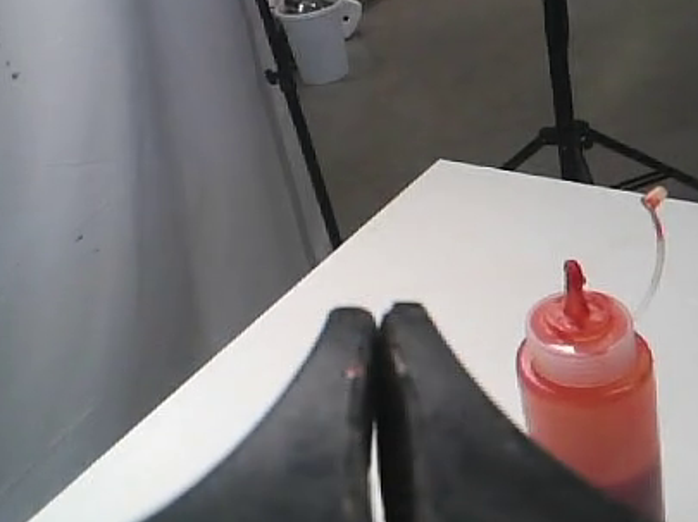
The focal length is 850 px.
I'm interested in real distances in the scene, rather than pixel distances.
[request] what is distance between the spot at (305, 209) and the spot at (178, 405)
No need to be exact.
[reply] 1.05 metres
[request] Is the camera closer to the spot at (178, 405) than to the spot at (166, 50)? Write 1 for yes and 0 for no.
[reply] 1
[request] How far into the scene is the spot at (305, 209), counting from the camera? No need to be exact.
[reply] 1.78 metres
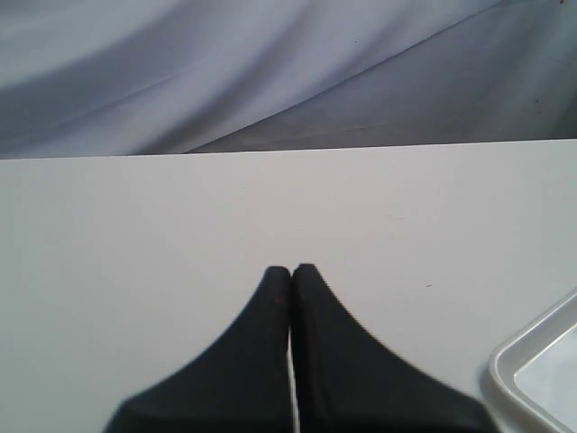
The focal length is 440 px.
[request] what is distance between the spot at (126, 170) and the spot at (314, 27)
No need to be exact.
[reply] 0.63 metres
[request] Is the camera closer to the spot at (314, 27) than to the spot at (121, 230)? Write 1 for yes and 0 for no.
[reply] 0
[request] How far into the scene is the spot at (455, 162), counting from the camera? No need to be exact.
[reply] 0.64 metres
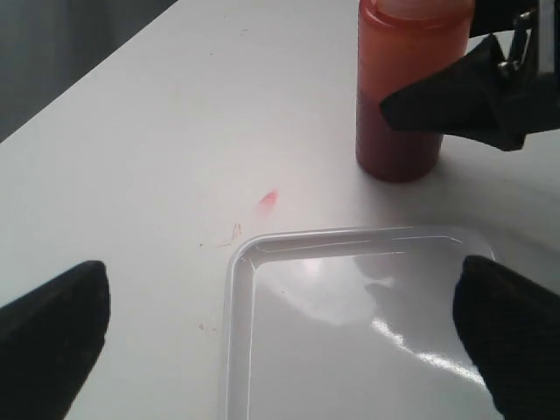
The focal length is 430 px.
[request] what is distance between the spot at (200, 322) and the spot at (388, 14)
No need to be exact.
[reply] 0.25 metres
[request] Is the camera closer to the spot at (388, 14) than to the spot at (384, 185)? Write 1 for yes and 0 for no.
[reply] 1
[request] How far into the scene is the spot at (200, 322), counting from the camera? No need to be exact.
[reply] 0.32 metres
